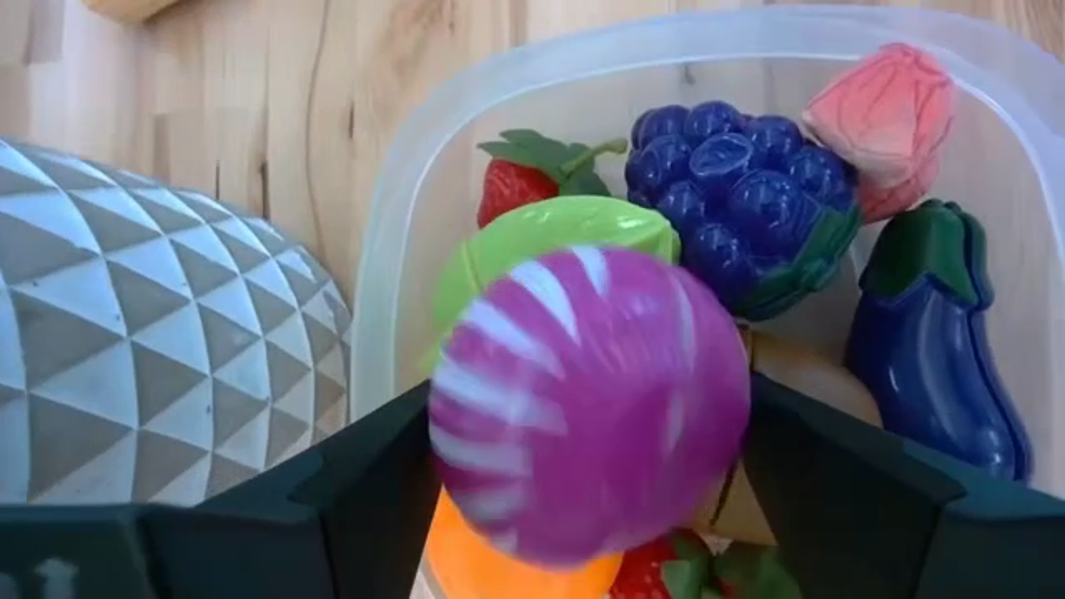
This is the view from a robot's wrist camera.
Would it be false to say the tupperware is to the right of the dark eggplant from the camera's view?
yes
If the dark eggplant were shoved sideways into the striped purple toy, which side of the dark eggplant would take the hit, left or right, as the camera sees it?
left
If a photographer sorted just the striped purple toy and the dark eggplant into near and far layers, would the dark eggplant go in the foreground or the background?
the background
